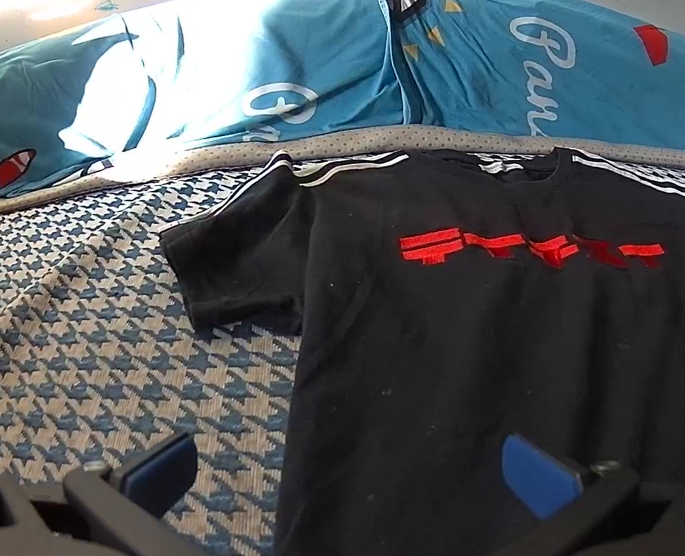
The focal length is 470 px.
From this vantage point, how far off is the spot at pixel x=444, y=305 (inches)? 10.4
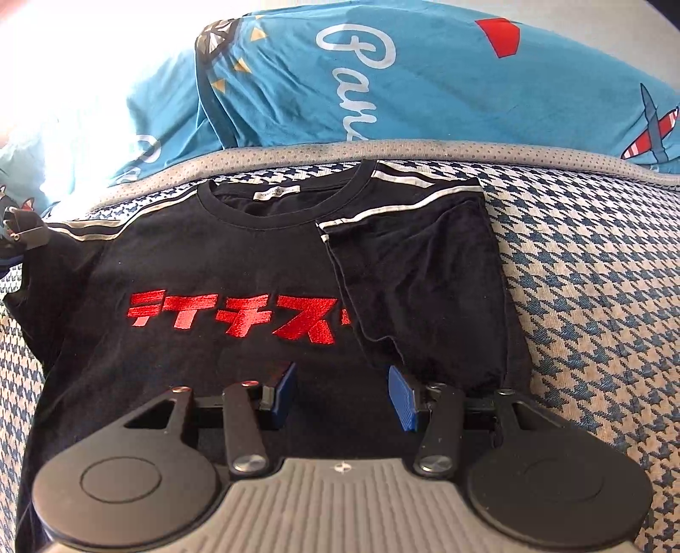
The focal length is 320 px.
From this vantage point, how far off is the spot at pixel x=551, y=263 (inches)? 8.4
